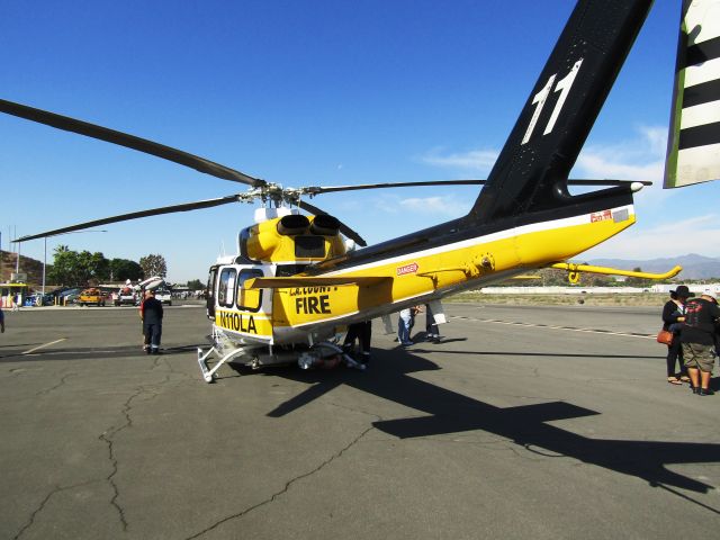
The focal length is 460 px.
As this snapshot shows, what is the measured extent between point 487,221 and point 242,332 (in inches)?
216

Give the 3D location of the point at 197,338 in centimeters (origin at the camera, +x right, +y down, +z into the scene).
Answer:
(-609, 255, 1734)

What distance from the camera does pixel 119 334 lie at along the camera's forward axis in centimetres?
1800

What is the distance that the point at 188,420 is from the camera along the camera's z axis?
6.25 meters

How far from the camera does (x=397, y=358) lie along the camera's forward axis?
11938 mm

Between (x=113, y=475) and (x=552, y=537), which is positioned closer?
(x=552, y=537)

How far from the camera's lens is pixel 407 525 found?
136 inches

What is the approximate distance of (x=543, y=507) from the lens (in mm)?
3727

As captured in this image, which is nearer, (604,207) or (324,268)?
(604,207)

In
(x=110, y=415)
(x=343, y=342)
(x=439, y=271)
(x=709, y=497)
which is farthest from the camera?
(x=343, y=342)

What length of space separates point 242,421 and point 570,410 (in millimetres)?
4715

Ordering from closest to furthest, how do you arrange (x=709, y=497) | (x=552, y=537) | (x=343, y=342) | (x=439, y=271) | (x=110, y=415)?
(x=552, y=537)
(x=709, y=497)
(x=439, y=271)
(x=110, y=415)
(x=343, y=342)

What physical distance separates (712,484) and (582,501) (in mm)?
1389

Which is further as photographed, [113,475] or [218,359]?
[218,359]

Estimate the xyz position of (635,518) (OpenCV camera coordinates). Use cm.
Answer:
(212, 191, 356)

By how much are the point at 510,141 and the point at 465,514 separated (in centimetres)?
345

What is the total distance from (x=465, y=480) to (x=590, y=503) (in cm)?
103

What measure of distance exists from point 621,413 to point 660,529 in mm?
3590

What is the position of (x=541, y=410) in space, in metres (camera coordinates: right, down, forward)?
(2.67, 2.06, 6.79)

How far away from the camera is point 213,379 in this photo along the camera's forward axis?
347 inches

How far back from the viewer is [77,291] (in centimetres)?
5603

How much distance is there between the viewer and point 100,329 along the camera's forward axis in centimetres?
2039

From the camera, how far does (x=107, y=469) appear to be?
178 inches
